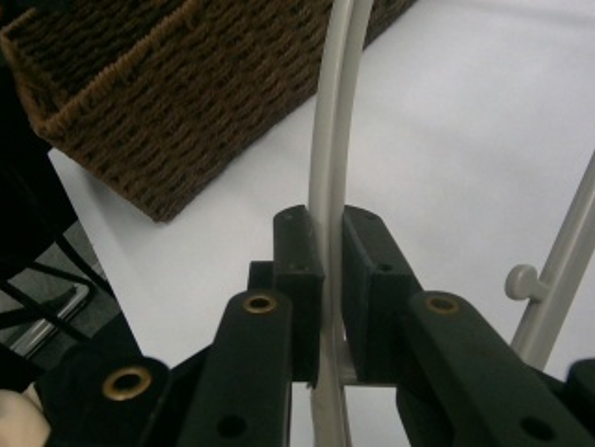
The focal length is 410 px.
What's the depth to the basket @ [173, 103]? 0.280 meters
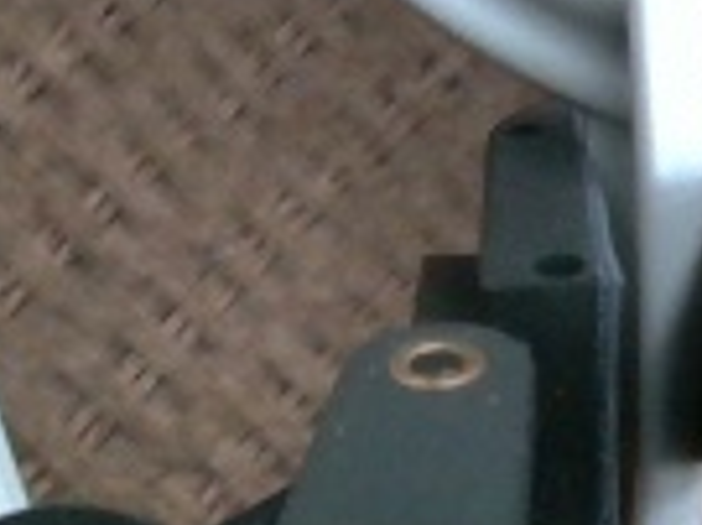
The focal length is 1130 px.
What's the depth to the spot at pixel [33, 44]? 0.224 meters
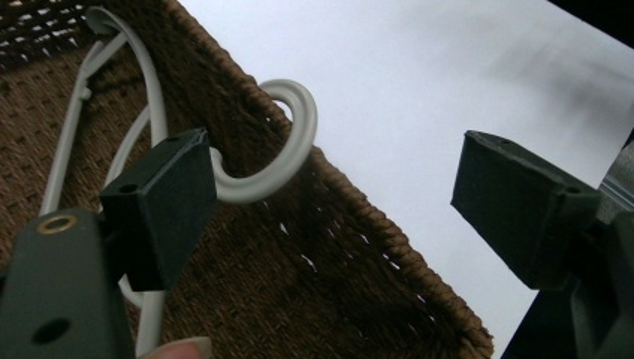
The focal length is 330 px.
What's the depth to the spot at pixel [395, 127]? 0.315 meters
